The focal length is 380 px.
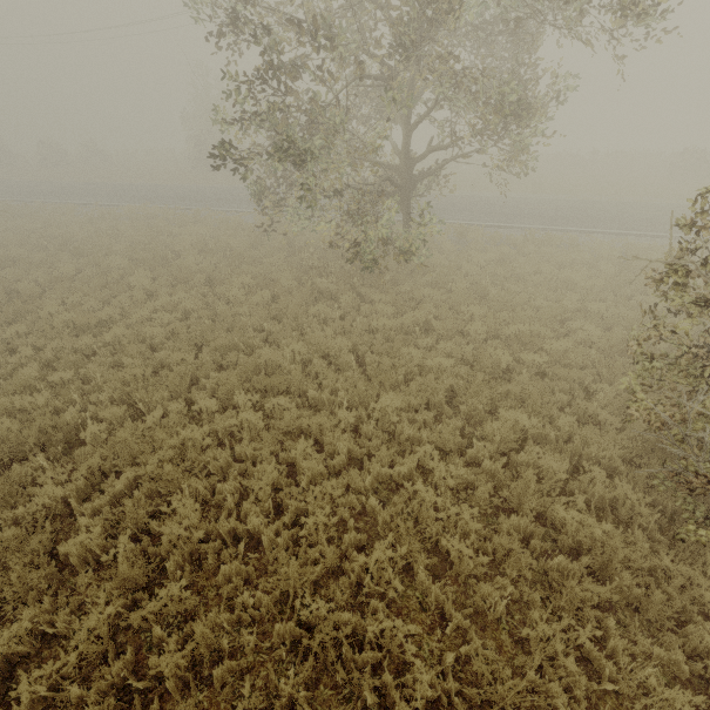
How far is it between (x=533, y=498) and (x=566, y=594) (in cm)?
110

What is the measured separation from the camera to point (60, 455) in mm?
6361

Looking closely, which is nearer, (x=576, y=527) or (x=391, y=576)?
(x=391, y=576)

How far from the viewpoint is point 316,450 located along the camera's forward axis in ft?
21.5

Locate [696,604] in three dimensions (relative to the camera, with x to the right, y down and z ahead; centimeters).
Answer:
(372, 272, 418)

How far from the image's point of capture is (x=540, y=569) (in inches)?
191

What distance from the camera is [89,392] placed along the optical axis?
7.89 metres

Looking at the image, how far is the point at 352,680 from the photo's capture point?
12.9ft

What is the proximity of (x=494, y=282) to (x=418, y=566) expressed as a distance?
10.0 m

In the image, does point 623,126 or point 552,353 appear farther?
point 623,126

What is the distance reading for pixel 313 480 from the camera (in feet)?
19.4

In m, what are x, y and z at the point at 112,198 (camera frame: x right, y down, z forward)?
(-15.82, -10.16, 24.06)

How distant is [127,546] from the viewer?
4.68 m

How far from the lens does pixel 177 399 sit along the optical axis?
766 centimetres

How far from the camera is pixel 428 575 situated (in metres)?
4.79

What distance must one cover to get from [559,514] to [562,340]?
459 cm

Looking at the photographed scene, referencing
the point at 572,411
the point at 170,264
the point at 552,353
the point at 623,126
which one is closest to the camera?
the point at 572,411

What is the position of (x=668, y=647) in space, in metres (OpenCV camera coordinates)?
(3.35, 3.12, 4.10)

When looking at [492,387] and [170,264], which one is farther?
[170,264]

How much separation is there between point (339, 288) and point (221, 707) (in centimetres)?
941

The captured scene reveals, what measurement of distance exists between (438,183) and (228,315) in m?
9.13

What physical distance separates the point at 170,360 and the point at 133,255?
27.3 feet

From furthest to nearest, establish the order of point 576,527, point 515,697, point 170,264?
point 170,264 → point 576,527 → point 515,697
